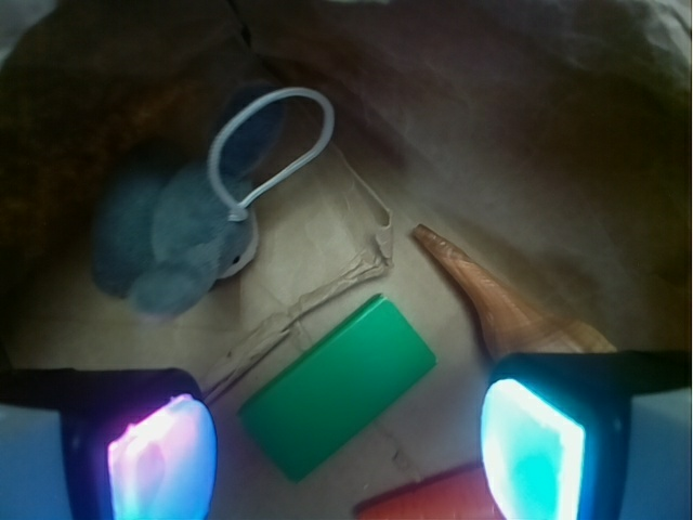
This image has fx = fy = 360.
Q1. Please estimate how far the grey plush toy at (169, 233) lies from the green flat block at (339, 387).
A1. 6.9 cm.

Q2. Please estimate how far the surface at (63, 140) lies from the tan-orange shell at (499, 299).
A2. 15.8 cm.

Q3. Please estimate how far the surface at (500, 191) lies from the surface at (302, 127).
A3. 7.4 cm.

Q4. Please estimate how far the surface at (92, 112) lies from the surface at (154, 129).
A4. 2.2 cm.

